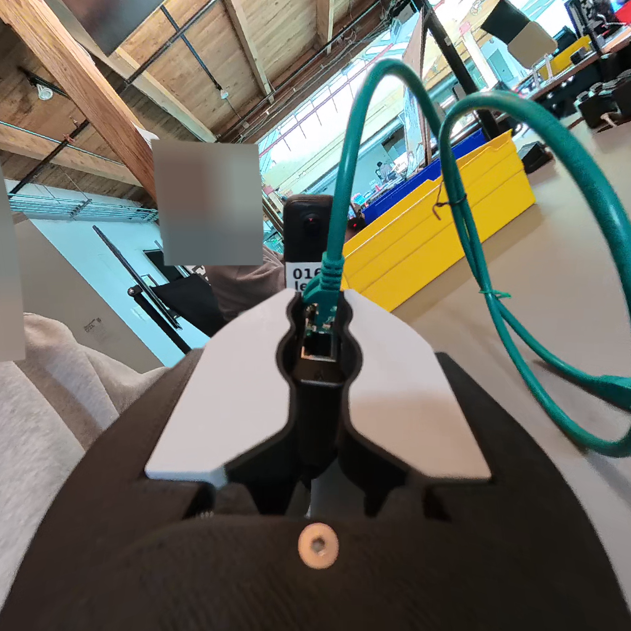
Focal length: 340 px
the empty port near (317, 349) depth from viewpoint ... 12.9 centimetres
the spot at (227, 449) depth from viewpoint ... 6.9 centimetres
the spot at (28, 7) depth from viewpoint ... 165.2 centimetres
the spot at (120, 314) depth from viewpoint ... 393.9 centimetres
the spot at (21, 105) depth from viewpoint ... 307.7 centimetres
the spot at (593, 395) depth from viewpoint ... 17.1 centimetres
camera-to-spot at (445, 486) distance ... 6.3 centimetres
